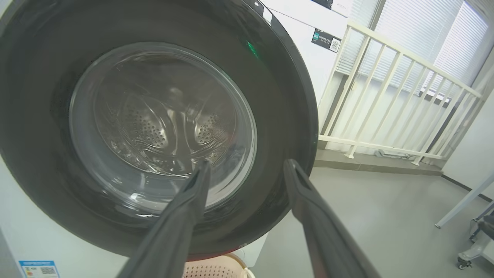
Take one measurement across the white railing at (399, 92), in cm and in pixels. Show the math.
Real size: about 94.6 cm
Edges: (373, 148), (417, 56)
Apparent size = sqrt((417 - 373)^2 + (148 - 56)^2) = 102 px
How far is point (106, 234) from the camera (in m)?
0.363
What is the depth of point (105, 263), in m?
0.446
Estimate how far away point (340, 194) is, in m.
1.337
